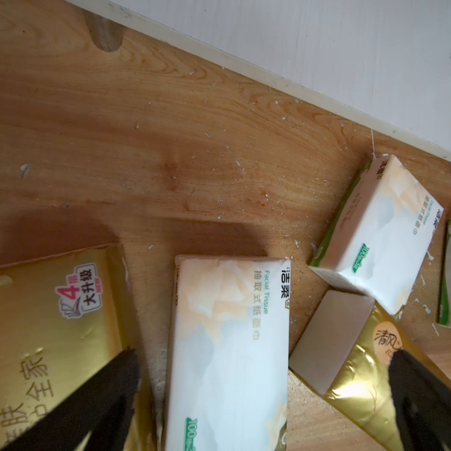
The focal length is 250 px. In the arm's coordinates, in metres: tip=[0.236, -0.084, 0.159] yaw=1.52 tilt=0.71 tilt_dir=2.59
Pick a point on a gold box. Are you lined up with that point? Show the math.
Gold box: at (12, 332)
Going straight down, the gripper lands at: (212, 313)
Error right in the image ≈ -0.101 m
Error up in the image ≈ 0.003 m
Image right, in the arm's axes = (cos(yaw), sin(yaw)) = (cos(1.52), sin(1.52)) = (0.051, 0.999)
Image up, in the arm's axes = (-sin(yaw), cos(yaw)) = (-0.999, 0.051)
Move = error right × image right + error up × image up = -0.101 × (0.051, 0.999) + 0.003 × (-0.999, 0.051) = (-0.008, -0.101) m
Target = tip + move = (0.236, -0.084) + (-0.008, -0.101) = (0.228, -0.185) m
Length of the move = √((-0.008)² + (-0.101)²) = 0.101 m
Lined up (within 0.02 m)? 0.101 ≥ 0.02, so no
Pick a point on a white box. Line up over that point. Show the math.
White box: at (227, 351)
Going straight down, the gripper lands at: (212, 313)
Error right in the image ≈ 0.011 m
Error up in the image ≈ -0.025 m
Image right, in the arm's axes = (cos(yaw), sin(yaw)) = (cos(1.52), sin(1.52)) = (0.051, 0.999)
Image up, in the arm's axes = (-sin(yaw), cos(yaw)) = (-0.999, 0.051)
Move = error right × image right + error up × image up = 0.011 × (0.051, 0.999) + (-0.025) × (-0.999, 0.051) = (0.026, 0.010) m
Target = tip + move = (0.236, -0.084) + (0.026, 0.010) = (0.262, -0.074) m
Length of the move = √(0.026² + 0.010²) = 0.028 m
Lined up to begin with (within 0.02 m)? 0.028 ≥ 0.02, so no
